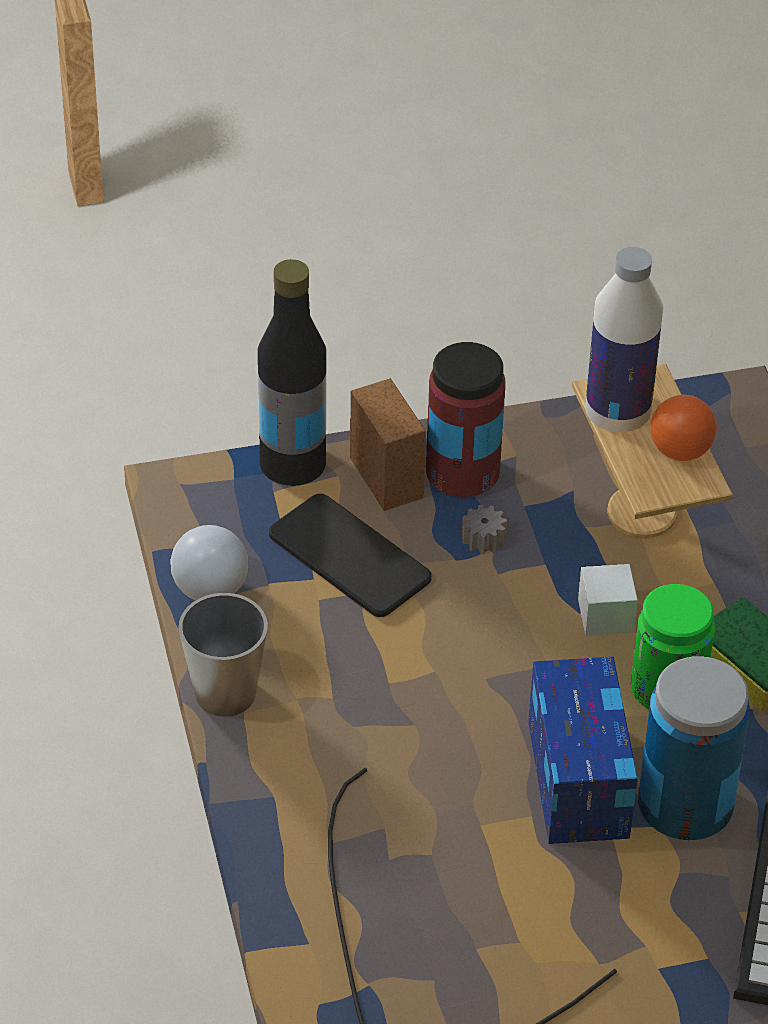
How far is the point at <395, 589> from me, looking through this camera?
The point at <395, 589> is at a depth of 2.53m.
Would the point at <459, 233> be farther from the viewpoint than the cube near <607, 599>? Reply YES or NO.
YES
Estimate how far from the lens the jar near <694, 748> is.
The range from the camera to the jar near <694, 748> is 2.26m.
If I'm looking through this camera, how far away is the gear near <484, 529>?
The gear near <484, 529> sits 2.56m from the camera.
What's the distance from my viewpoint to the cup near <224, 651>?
From the viewpoint of this photo, the cup near <224, 651> is 2.45m away.
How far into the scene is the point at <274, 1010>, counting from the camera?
In this image, the depth of the point at <274, 1010> is roughly 2.24m.
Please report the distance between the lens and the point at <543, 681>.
The estimated depth of the point at <543, 681> from the camera is 2.36m.
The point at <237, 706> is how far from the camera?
The point at <237, 706> appears at a camera distance of 2.43m.
